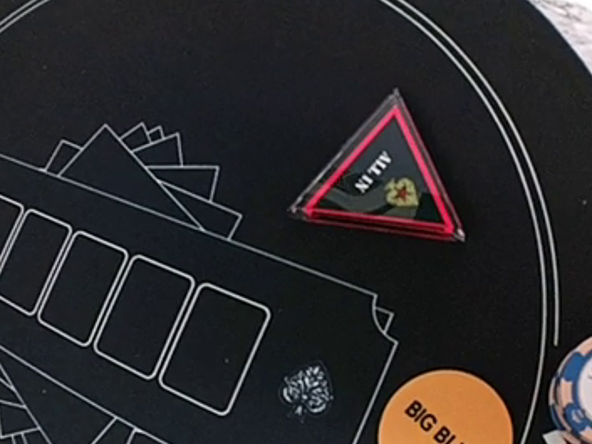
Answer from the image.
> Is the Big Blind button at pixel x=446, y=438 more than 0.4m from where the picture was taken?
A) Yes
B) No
B
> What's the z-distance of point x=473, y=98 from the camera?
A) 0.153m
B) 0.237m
B
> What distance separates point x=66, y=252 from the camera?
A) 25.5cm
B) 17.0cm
A
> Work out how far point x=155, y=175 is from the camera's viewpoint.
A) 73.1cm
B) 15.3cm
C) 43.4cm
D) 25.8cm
D
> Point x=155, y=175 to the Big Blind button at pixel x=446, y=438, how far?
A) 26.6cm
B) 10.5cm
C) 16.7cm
C
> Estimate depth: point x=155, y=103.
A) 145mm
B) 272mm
B
